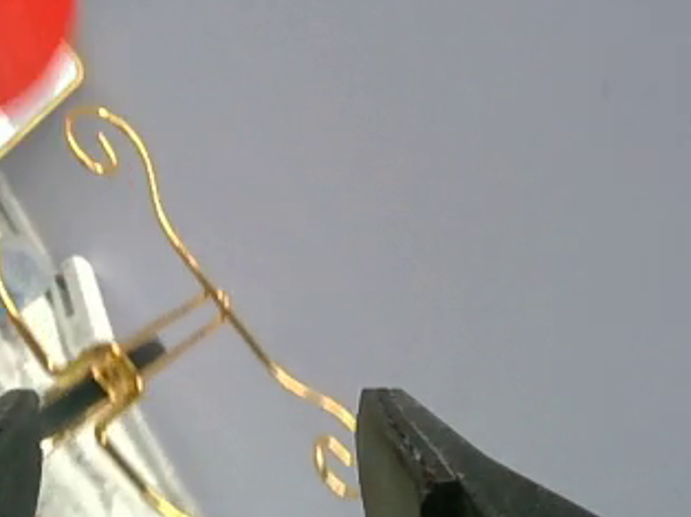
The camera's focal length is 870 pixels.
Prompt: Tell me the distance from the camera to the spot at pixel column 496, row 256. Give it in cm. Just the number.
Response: 70

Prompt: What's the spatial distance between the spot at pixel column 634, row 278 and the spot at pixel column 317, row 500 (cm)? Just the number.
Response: 33

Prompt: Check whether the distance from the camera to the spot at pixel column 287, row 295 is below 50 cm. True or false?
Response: False

